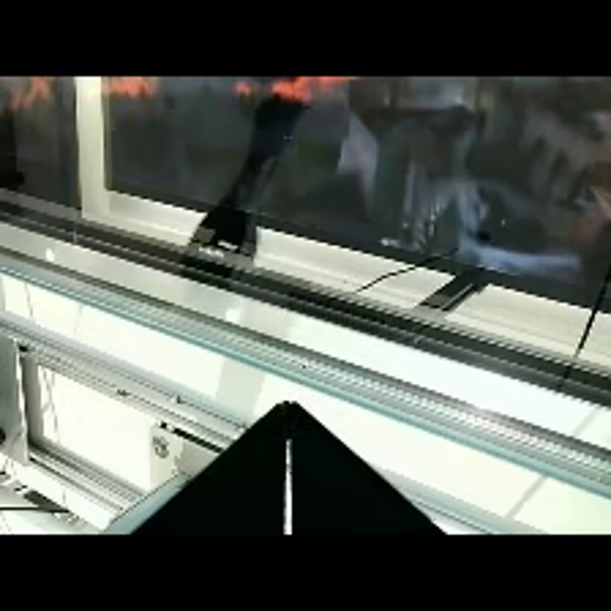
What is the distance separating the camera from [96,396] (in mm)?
606

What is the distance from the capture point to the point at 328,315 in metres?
0.44

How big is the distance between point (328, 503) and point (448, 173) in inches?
11.54

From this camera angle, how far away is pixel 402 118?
361mm

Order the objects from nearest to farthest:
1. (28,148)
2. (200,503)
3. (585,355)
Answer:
(200,503) < (585,355) < (28,148)

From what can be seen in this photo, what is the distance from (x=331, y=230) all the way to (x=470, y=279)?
9.5 centimetres

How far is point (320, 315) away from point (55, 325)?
0.30 m

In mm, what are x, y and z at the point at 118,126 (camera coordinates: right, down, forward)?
(-112, -161, 475)

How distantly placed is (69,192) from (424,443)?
0.35 meters

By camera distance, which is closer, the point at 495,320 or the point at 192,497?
the point at 192,497

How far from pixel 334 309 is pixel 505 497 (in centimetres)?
17.0

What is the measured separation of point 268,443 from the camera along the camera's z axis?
0.448 feet

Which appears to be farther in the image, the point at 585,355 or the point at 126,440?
the point at 126,440

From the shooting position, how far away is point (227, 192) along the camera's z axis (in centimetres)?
44.6

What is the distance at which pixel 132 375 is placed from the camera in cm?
57.6

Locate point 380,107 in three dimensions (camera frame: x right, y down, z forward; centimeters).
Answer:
(6.7, -13.5, 36.6)

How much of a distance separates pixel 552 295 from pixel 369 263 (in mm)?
111

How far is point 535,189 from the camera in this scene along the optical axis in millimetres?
338

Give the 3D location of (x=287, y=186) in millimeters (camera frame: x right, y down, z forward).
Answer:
(14, -102, 417)

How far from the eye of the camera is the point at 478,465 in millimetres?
419

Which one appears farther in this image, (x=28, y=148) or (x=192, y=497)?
(x=28, y=148)

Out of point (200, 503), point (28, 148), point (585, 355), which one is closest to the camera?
point (200, 503)

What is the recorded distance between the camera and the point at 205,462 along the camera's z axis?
1.747ft
